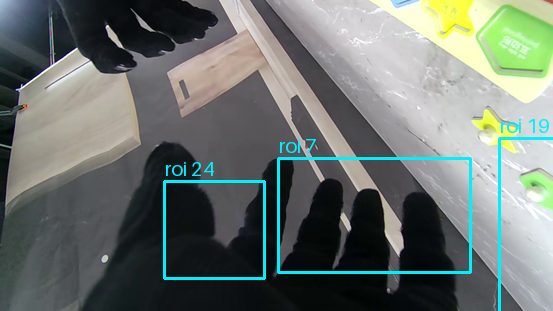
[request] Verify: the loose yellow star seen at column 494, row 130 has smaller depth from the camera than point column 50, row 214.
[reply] yes
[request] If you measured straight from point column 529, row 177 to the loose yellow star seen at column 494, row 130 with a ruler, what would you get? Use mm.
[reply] around 48 millimeters
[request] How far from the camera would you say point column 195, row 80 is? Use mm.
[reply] around 756 millimeters
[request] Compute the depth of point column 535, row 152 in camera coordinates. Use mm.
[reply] around 178 millimeters
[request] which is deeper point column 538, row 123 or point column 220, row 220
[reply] point column 220, row 220
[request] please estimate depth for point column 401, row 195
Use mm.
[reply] around 481 millimeters
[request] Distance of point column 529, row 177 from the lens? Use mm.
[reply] around 197 millimeters
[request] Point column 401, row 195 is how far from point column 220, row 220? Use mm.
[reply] around 424 millimeters
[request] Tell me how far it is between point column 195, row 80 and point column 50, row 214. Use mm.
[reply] around 624 millimeters
